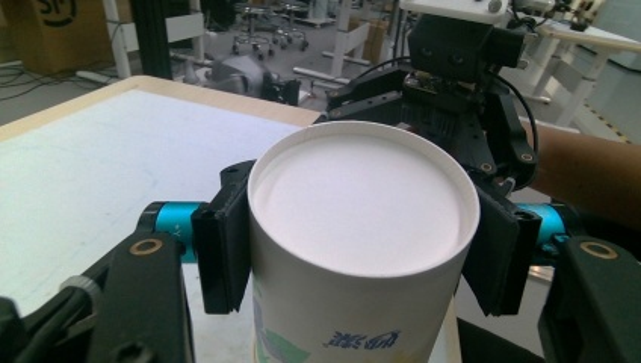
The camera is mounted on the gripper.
Report the depth value at point (315,82). I need it in millimetres.

2428

For this image, is the camera closer to point (139,130) or not, when compared with point (115,77)? True or false?

true

Find the depth of point (591,77). I need it in millimetres.

2217

depth of point (398,108)
I need it in millimetres.

208

camera to point (71,220) distance pls
I need it in millimetres.

296

What's the as-the-crow-flies distance from point (591,77) to point (315,82)? I need it in millimetres.

1900

Depth of point (121,251) from the viewer? I need it in millimetres.

65

